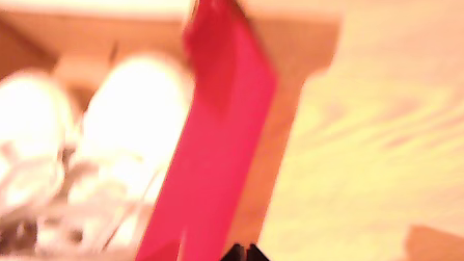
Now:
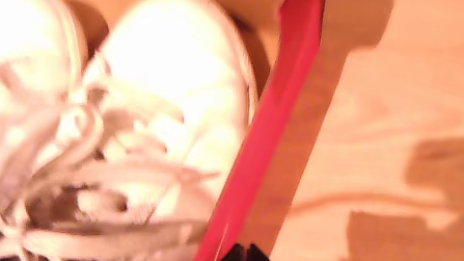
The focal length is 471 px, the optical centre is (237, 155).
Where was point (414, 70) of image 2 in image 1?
[366, 71]
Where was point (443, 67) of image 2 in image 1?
[393, 61]
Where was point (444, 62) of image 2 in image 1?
[393, 58]
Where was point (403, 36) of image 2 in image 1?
[352, 45]
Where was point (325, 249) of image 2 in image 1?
[303, 249]
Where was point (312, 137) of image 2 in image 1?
[281, 150]
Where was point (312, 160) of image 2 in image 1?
[283, 170]
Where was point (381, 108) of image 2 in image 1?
[340, 111]
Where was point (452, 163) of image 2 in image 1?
[414, 146]
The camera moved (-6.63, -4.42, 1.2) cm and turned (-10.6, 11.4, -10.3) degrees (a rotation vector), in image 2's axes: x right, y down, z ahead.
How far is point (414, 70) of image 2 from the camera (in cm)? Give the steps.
In image 1: (366, 71)
Lens distortion: small
Without the rotation = (366, 71) rotated by (10.6, -11.4, 10.3) degrees = (294, -1)
Shift in x = 294 − 414 = -120 px
Pixels from centre = 294 − 237 = 57 px
Depth = (focal length × move right − pixels from centre × move ahead) ÷ shift = (471 × (-6.63) − 57 × 1.2) ÷ (-120) = (-3122.73 − 68.4) ÷ (-120) = -3191.13 ÷ (-120) = 26.6 cm
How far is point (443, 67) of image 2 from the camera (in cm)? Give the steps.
In image 1: (393, 61)
Lens distortion: small
Without the rotation = (393, 61) rotated by (10.6, -11.4, 10.3) degrees = (321, -5)
Shift in x = 321 − 443 = -122 px
Pixels from centre = 321 − 237 = 84 px
Depth = (focal length × move right − pixels from centre × move ahead) ÷ shift = (471 × (-6.63) − 84 × 1.2) ÷ (-122) = (-3122.73 − 100.8) ÷ (-122) = -3223.53 ÷ (-122) = 26.4 cm
